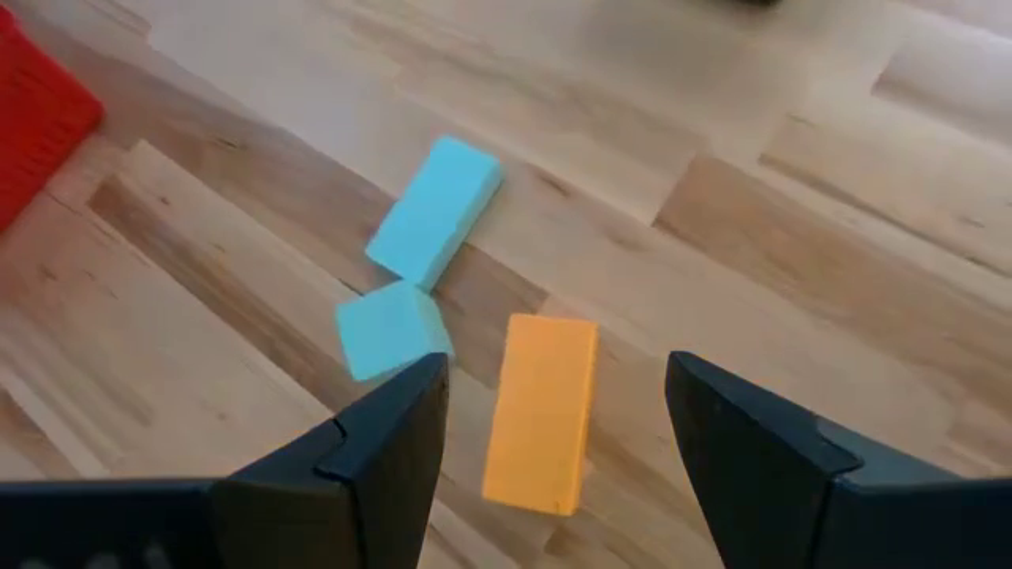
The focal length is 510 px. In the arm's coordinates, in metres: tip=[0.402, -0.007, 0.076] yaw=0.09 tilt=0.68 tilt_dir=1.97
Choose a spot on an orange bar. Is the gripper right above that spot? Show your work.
Orange bar: pixel (541, 413)
Spot straight below the gripper: (592, 393)
Error right in the image ≈ -0.017 m
Error up in the image ≈ -0.006 m
Image right, in the arm's axes = (cos(yaw), sin(yaw)) = (cos(0.09), sin(0.09)) = (0.996, 0.090)
Image up, in the arm's axes = (-sin(yaw), cos(yaw)) = (-0.090, 0.996)
Move = error right * image right + error up * image up = -0.017 * (0.996, 0.090) + (-0.006) * (-0.090, 0.996) = (-0.016, -0.008) m
New position = tip + move = (0.402, -0.007) + (-0.016, -0.008) = (0.386, -0.015) m
Distance to move = sqrt((-0.016)^2 + (-0.008)^2) = 0.018 m
Lined up (within 0.02 m)? 0.018 < 0.02, so yes
